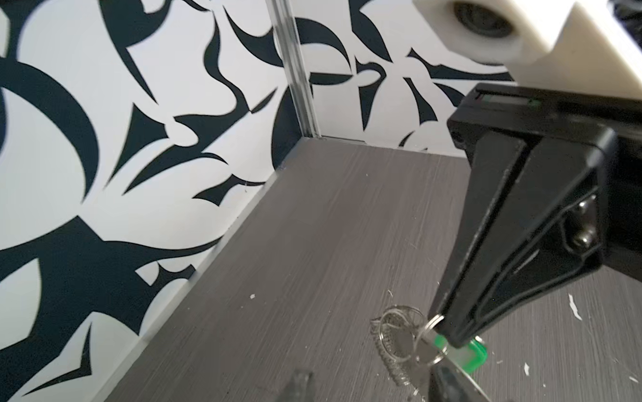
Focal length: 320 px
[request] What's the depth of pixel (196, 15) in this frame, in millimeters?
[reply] 543 millimeters, roughly.
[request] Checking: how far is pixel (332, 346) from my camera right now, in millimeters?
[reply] I'd estimate 430 millimeters.
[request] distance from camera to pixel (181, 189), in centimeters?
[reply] 56.6 centimeters from the camera.
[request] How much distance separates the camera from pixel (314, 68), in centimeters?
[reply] Approximately 74.7 centimeters.
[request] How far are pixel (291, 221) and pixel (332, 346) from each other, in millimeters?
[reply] Around 245 millimeters, point to point.
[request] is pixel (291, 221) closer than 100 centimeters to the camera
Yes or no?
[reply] yes
